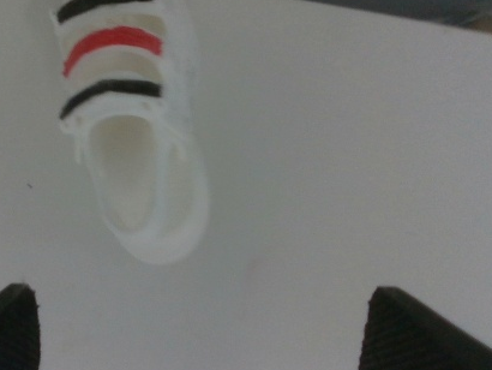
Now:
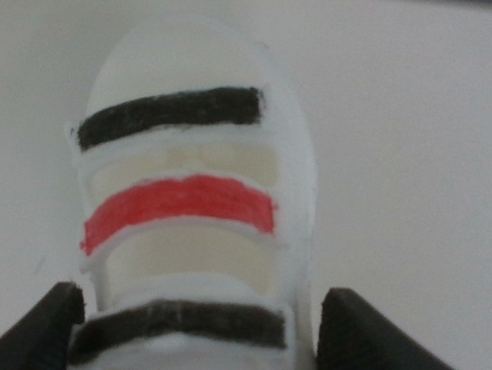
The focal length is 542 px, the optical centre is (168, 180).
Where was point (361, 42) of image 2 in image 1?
[259, 34]
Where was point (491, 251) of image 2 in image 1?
[340, 181]
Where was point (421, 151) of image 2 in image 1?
[297, 112]
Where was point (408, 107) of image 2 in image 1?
[289, 80]
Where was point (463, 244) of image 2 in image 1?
[322, 176]
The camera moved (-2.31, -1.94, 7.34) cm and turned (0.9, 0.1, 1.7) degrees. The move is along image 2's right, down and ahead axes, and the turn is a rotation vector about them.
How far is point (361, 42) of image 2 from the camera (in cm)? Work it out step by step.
Same point in image 1: (259, 34)
Lens distortion: small
Without the rotation = (259, 34) rotated by (-0.9, -0.1, -1.7) degrees = (253, 41)
Shift in x = 253 − 361 = -108 px
Pixels from centre = 253 − 168 = 85 px
Depth = (focal length × move right − pixels from centre × move ahead) ÷ shift = (542 × (-2.31) − 85 × 7.34) ÷ (-108) = (-1252.02 − 623.9) ÷ (-108) = -1875.92 ÷ (-108) = 17.4 cm
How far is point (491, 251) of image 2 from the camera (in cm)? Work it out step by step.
Same point in image 1: (340, 181)
Lens distortion: small
Without the rotation = (340, 181) rotated by (-0.9, -0.1, -1.7) degrees = (339, 184)
Shift in x = 339 − 491 = -152 px
Pixels from centre = 339 − 168 = 171 px
Depth = (focal length × move right − pixels from centre × move ahead) ÷ shift = (542 × (-2.31) − 171 × 7.34) ÷ (-152) = (-1252.02 − 1255.14) ÷ (-152) = -2507.16 ÷ (-152) = 16.5 cm
